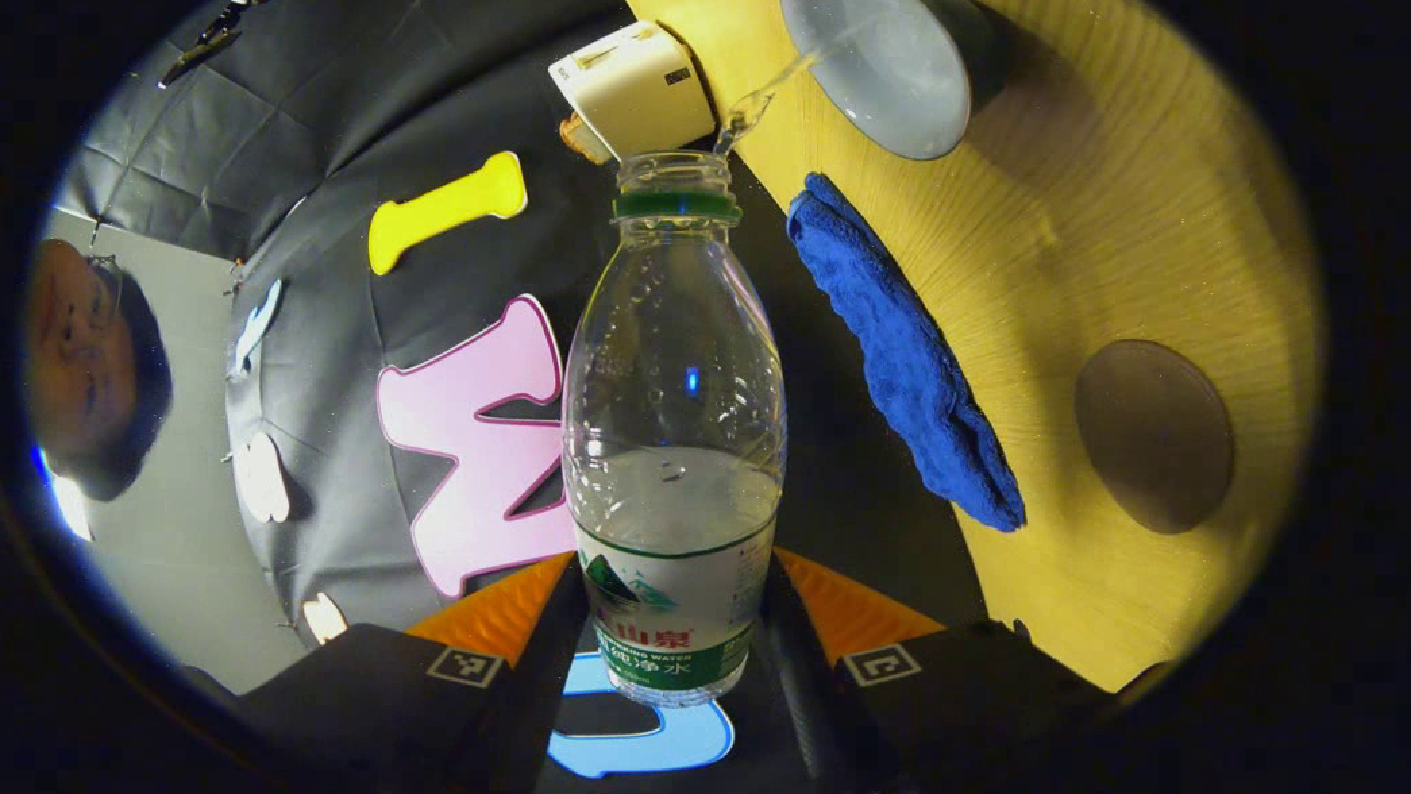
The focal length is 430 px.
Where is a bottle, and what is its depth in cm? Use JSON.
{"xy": [677, 407], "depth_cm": 9.5}
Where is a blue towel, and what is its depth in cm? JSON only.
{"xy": [916, 380], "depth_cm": 29.0}
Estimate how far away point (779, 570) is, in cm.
12.1
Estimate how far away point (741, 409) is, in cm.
9.8
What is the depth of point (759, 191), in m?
0.453
